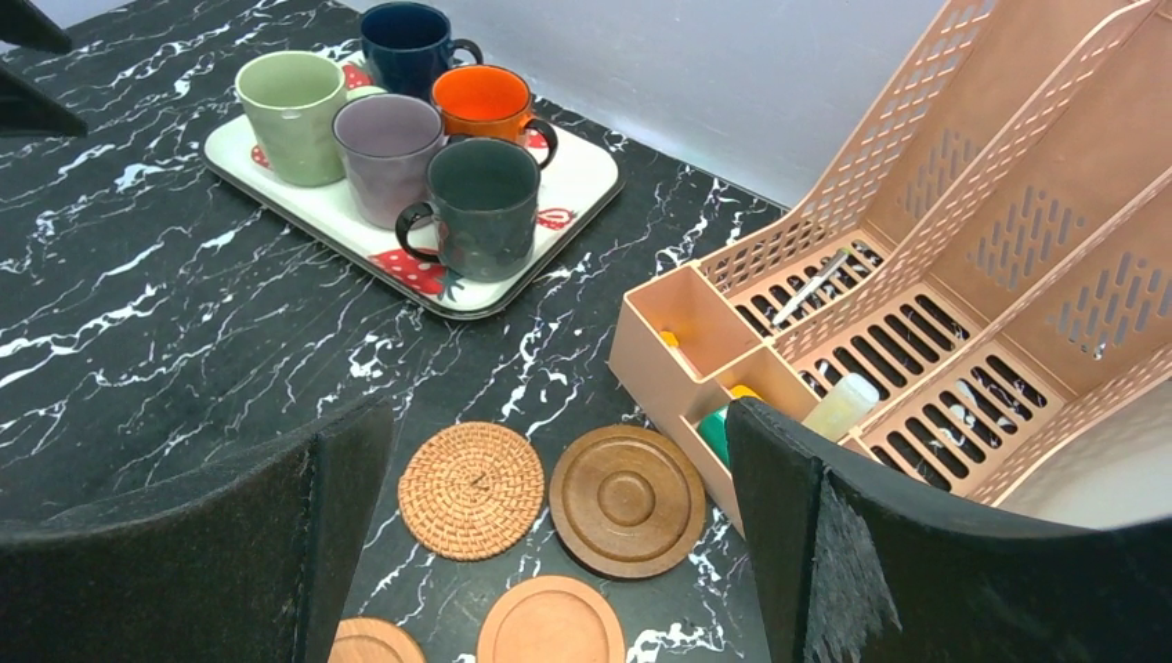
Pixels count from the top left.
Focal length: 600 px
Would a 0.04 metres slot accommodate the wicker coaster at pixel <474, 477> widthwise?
No.

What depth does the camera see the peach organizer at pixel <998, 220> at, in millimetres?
490

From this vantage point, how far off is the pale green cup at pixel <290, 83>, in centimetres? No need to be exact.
54

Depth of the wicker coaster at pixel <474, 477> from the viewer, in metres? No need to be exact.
0.42

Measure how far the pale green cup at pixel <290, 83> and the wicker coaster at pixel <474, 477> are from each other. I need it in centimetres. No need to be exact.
40

